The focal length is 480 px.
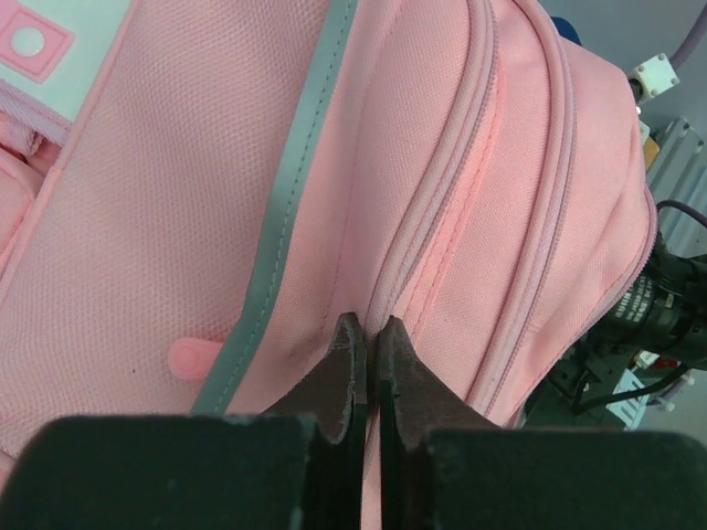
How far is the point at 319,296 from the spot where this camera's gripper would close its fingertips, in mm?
26

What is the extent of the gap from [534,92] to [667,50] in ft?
1.672

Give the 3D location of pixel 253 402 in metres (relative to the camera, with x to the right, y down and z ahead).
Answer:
(-0.034, 0.046, 0.162)

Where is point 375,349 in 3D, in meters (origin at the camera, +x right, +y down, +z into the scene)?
(0.006, 0.021, 0.121)

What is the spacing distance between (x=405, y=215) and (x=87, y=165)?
5.13 inches

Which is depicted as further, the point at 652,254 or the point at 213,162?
the point at 652,254

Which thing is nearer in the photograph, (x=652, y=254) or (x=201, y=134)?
(x=201, y=134)

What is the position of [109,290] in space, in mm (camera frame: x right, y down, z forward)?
(-91, 10, 182)

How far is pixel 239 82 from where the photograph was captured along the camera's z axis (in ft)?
0.615

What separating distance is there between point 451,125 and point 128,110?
0.420 ft

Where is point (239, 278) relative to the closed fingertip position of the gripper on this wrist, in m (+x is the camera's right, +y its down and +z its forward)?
(-0.049, -0.014, 0.032)

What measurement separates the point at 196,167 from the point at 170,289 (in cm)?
4.8

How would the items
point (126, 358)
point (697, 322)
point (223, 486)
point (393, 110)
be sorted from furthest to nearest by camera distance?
point (697, 322)
point (126, 358)
point (393, 110)
point (223, 486)

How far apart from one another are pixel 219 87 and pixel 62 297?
0.099 meters

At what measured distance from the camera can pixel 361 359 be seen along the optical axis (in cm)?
11.2

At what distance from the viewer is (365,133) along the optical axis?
0.525ft

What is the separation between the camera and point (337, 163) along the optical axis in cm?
17.0

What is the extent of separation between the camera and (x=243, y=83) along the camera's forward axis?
0.615 ft

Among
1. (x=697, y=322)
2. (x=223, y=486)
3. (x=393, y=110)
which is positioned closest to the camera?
(x=223, y=486)

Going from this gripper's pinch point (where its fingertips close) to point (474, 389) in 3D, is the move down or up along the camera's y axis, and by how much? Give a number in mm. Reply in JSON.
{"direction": "down", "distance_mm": 21}

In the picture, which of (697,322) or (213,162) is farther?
(697,322)

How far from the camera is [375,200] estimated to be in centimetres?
14.9

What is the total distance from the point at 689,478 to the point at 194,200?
0.180 meters

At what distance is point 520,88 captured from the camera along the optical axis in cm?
16.5

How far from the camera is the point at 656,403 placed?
0.461m

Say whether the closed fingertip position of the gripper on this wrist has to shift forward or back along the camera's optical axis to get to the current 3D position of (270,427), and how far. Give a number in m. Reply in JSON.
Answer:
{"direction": "back", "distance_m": 0.115}

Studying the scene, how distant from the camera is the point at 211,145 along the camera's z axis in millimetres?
186
